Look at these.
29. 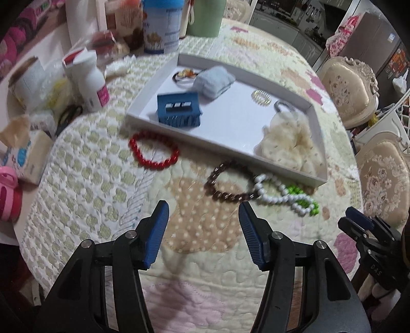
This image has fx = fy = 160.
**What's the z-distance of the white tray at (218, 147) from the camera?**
20.5 cm

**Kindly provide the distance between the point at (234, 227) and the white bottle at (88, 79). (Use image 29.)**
30.7 cm

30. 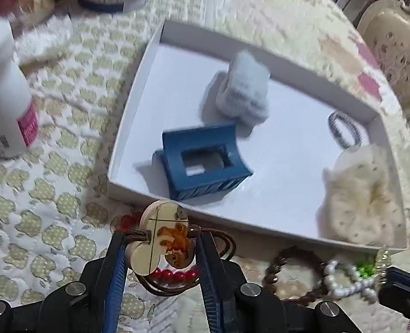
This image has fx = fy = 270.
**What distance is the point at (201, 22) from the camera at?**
34.1 cm

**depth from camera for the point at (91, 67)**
24.6 cm

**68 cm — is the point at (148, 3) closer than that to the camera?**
Yes

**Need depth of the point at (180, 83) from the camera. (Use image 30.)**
26.9 cm

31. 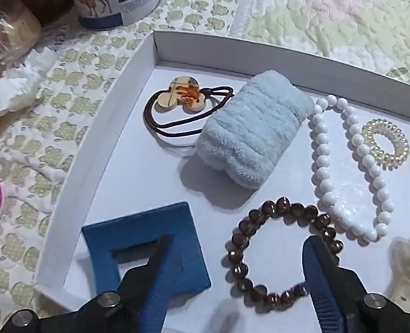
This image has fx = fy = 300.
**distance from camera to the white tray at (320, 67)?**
22.2 cm

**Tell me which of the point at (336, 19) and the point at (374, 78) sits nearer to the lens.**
The point at (374, 78)

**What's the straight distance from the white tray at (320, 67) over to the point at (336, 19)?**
12.4 cm

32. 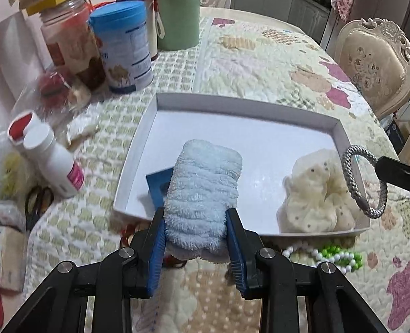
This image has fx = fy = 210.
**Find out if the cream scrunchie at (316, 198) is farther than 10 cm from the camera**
Yes

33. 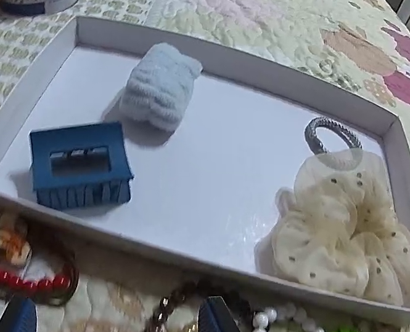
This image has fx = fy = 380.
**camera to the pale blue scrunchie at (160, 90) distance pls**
27.8 cm

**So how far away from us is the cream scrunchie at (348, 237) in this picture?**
25.4 cm

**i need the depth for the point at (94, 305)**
20.9 cm

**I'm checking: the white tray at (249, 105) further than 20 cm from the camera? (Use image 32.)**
Yes

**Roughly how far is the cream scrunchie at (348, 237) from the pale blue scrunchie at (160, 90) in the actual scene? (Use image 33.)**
17.2 cm

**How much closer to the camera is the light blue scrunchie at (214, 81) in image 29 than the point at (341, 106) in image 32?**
16.1 cm

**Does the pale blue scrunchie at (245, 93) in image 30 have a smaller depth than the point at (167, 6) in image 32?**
Yes

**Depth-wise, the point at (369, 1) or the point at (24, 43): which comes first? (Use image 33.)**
The point at (24, 43)

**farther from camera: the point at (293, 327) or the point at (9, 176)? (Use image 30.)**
The point at (9, 176)

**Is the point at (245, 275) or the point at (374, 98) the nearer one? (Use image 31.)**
The point at (245, 275)

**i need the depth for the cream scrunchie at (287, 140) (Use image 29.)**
22.3 cm

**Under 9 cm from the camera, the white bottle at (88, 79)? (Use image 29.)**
No

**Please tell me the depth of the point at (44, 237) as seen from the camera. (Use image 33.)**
22.3 cm

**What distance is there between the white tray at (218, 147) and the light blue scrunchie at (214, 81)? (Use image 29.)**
12.7 cm

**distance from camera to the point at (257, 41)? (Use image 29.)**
49.2 cm

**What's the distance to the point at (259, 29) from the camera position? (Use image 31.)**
27.9 cm

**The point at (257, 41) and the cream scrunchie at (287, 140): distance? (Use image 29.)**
58.1 cm

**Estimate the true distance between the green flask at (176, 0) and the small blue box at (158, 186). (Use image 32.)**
43.6 cm

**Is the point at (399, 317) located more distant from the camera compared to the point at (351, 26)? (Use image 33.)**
No

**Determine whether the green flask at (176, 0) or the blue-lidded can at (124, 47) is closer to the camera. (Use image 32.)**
The blue-lidded can

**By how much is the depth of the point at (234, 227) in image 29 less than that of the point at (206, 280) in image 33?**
4.3 cm

